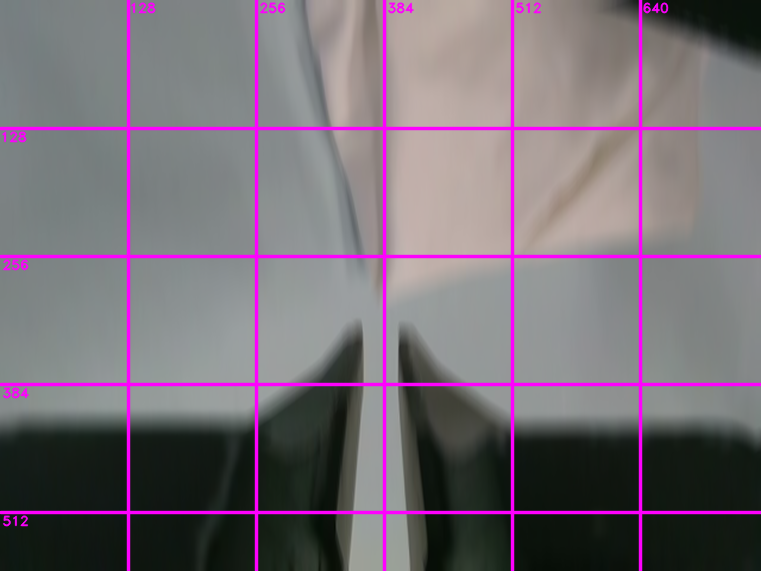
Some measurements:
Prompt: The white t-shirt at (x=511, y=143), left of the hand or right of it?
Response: Easy: right.

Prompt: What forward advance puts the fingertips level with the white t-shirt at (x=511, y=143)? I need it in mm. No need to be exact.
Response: I'd say 92 millimetres.

